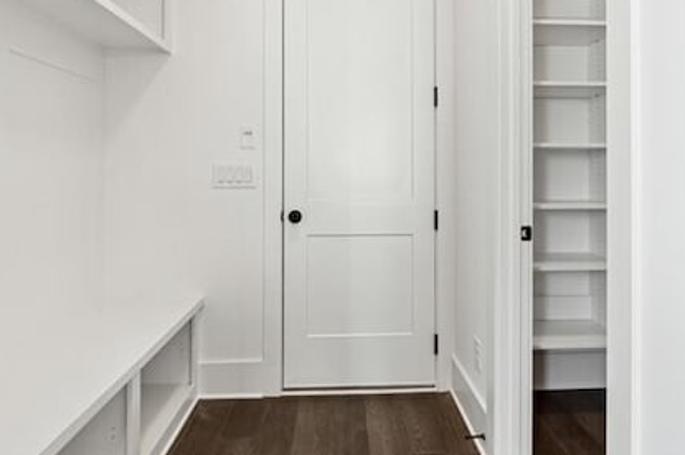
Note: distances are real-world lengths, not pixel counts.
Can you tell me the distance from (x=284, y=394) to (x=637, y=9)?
7.68 ft

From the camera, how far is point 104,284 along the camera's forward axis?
2589mm

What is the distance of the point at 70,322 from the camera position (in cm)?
210

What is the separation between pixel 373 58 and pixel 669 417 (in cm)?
209

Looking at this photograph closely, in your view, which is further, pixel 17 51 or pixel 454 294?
pixel 454 294

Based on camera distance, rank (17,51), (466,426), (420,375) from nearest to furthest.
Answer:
(17,51)
(466,426)
(420,375)

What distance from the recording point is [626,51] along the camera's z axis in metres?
0.90

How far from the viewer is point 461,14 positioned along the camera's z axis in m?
2.32

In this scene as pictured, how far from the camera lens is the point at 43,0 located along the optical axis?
170 centimetres

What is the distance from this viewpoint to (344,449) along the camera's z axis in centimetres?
211

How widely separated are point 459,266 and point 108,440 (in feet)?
5.29

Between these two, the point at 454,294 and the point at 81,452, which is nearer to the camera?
the point at 81,452

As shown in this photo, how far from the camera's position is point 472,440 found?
2125 millimetres

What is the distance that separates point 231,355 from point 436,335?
106 cm

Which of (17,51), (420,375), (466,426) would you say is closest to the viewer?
(17,51)

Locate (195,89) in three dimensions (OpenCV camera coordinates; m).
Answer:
(-0.74, -0.71, 2.54)

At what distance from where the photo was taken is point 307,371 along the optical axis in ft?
8.78

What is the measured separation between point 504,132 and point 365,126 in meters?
0.96

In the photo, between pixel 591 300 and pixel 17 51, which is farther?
pixel 591 300

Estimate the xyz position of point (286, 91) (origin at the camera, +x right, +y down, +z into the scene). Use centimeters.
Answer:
(-29, -71, 255)

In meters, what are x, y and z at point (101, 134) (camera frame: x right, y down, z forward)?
(-1.19, -0.47, 2.53)

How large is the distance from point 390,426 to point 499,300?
0.85 meters

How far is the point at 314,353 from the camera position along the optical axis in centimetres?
267
